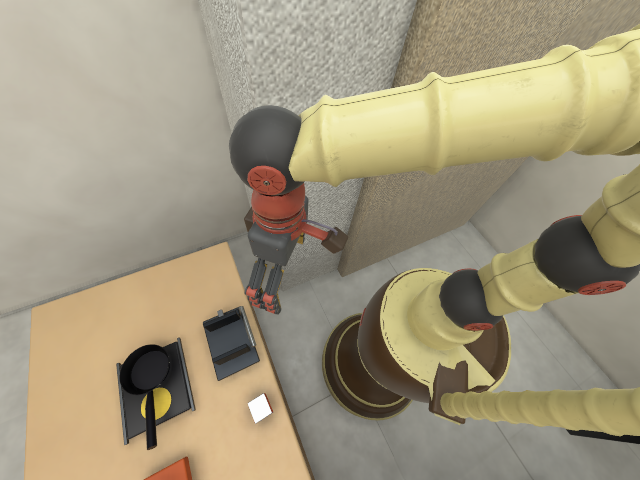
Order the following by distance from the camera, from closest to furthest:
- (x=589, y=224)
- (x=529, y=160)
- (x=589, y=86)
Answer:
1. (x=589, y=86)
2. (x=589, y=224)
3. (x=529, y=160)

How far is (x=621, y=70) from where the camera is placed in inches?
6.70

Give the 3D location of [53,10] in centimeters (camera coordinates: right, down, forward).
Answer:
(-74.8, -64.4, 74.8)

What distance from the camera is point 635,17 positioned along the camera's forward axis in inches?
34.76

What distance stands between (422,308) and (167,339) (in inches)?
30.41

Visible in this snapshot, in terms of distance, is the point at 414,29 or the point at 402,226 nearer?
the point at 414,29

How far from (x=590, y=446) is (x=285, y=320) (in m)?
1.814

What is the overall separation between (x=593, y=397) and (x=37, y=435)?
46.48 inches

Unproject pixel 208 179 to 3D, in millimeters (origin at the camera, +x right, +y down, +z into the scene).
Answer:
(-609, -330, 1455)

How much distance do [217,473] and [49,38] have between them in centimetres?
131.5

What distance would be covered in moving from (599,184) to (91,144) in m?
2.364

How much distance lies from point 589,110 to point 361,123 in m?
0.148

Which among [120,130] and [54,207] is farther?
[54,207]

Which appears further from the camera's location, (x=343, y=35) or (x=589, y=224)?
(x=343, y=35)

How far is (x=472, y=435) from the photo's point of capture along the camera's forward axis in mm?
1439

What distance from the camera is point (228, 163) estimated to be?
1428 mm

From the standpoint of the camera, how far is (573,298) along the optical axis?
5.463 feet

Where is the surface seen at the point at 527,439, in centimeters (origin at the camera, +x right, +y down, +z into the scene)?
(112.7, 108.3, 144.7)

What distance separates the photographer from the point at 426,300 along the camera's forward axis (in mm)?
668

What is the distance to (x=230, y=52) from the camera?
654 mm

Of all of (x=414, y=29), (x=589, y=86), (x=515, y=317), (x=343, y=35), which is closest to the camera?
(x=589, y=86)

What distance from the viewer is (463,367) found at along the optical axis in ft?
2.234

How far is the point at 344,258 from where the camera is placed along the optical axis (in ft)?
5.294
